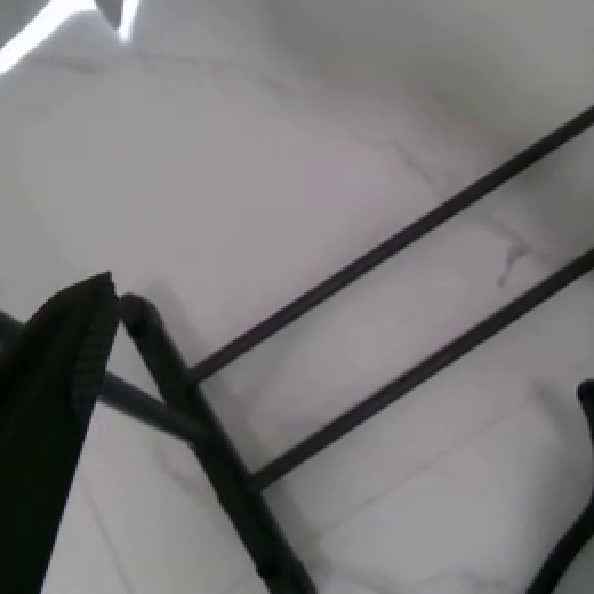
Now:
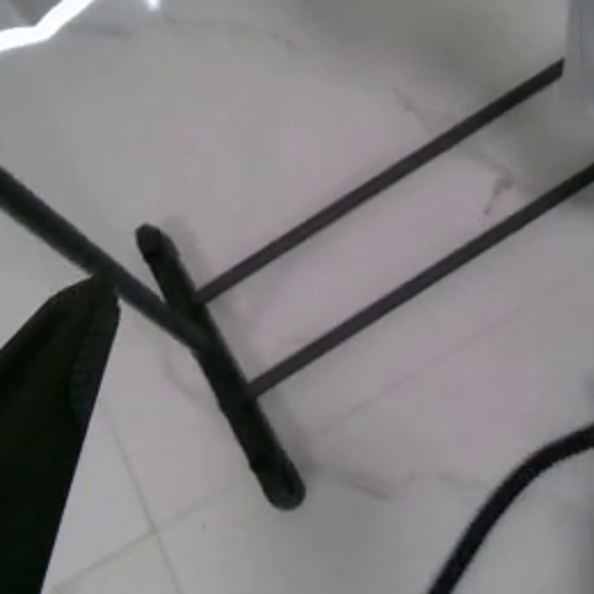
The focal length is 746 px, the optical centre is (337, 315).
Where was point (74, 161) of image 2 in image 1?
[42, 215]
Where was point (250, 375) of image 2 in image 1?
[251, 466]
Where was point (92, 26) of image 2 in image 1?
[55, 58]
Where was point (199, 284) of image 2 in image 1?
[191, 362]
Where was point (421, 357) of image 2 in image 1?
[437, 444]
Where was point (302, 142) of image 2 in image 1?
[297, 200]
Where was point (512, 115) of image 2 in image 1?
[524, 176]
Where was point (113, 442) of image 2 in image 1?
[100, 539]
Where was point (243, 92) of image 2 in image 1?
[229, 141]
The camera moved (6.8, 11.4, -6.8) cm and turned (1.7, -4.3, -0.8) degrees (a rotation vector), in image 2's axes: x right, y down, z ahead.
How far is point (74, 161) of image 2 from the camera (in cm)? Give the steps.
In image 1: (42, 215)
Lens distortion: small
Corrected for the turn = (42, 215) rotated by (-1.7, 4.3, 0.8) degrees = (107, 236)
Shift in y = 236 - 161 = 75 px
Pixels from centre = 236 - 315 = -79 px
Depth = (focal length * move down - pixels from centre * move ahead) / shift = (746 * 11.4 - (-79) * (-6.8)) / 75 = (8504.4 - 537.2) / 75 = 7967.2 / 75 = 106.2 cm
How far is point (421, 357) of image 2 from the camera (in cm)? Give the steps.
In image 1: (437, 444)
Lens distortion: small
Corrected for the turn = (437, 444) rotated by (-1.7, 4.3, 0.8) degrees = (493, 471)
Shift in y = 471 - 357 = 114 px
Pixels from centre = 471 - 315 = 156 px
Depth = (focal length * move down - pixels from centre * move ahead) / shift = (746 * 11.4 - 156 * (-6.8)) / 114 = (8504.4 - (-1060.8)) / 114 = 9565.2 / 114 = 83.9 cm
